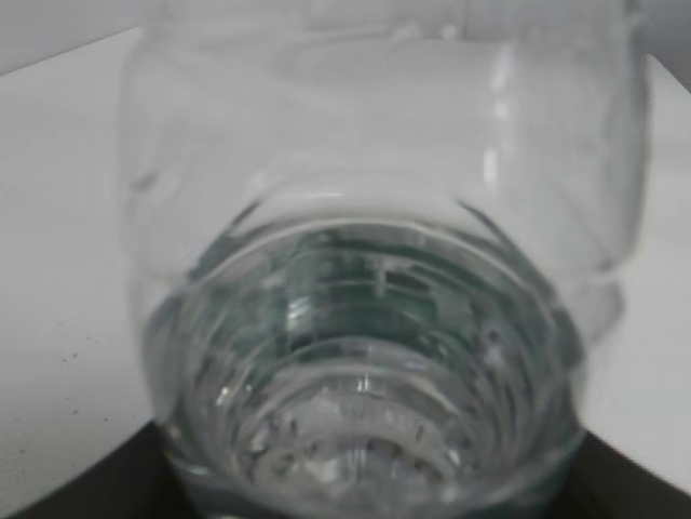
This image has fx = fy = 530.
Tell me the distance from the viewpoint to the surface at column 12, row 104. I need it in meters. 0.408
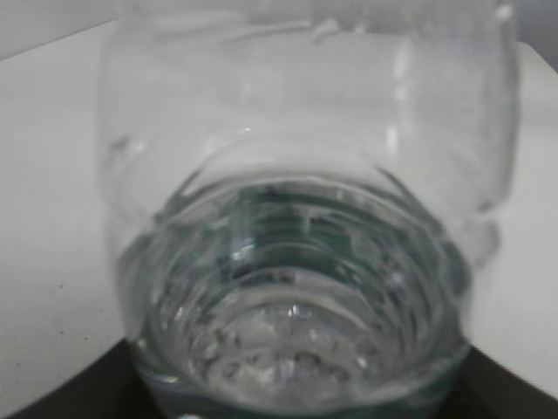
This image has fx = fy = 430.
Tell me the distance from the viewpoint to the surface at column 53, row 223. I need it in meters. 0.234
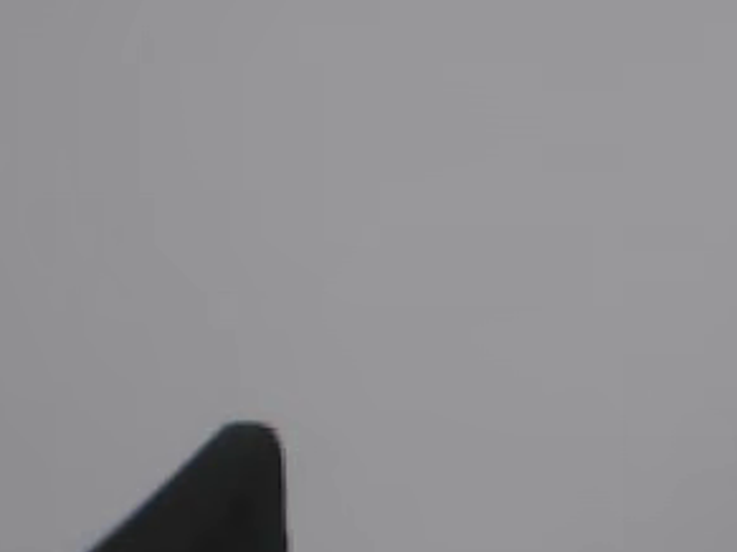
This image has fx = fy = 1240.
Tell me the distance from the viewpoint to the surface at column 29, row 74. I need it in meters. 0.388
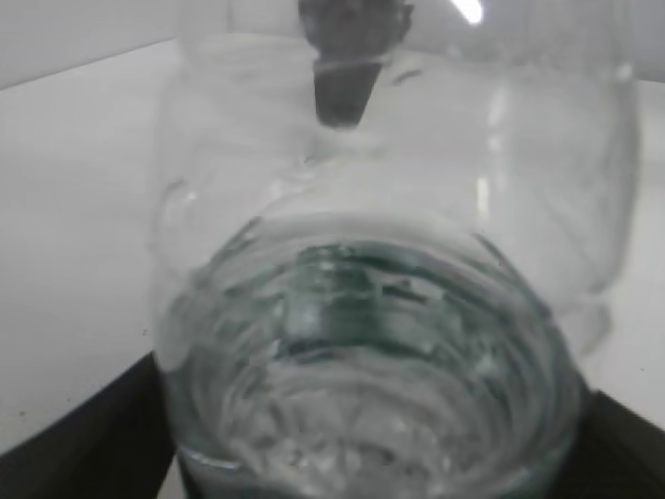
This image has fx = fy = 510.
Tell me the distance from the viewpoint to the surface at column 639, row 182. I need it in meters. 0.351
